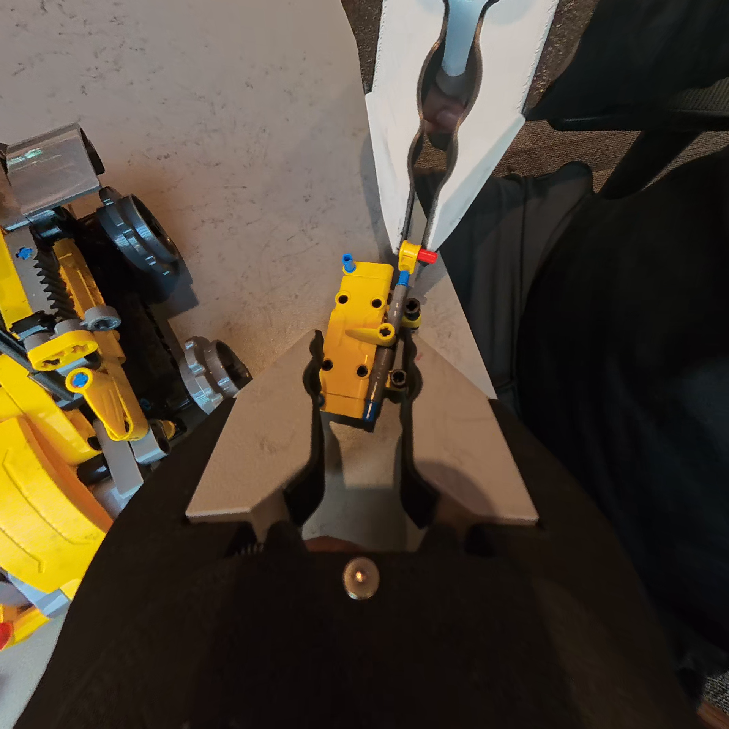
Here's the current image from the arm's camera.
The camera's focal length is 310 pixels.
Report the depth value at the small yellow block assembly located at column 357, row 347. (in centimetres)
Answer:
13.5
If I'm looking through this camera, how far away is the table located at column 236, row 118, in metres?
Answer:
0.186
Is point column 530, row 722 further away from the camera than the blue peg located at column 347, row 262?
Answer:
No
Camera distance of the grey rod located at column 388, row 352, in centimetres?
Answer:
13.3
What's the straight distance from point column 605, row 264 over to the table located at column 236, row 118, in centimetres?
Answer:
25.3
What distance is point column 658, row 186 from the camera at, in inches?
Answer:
8.1
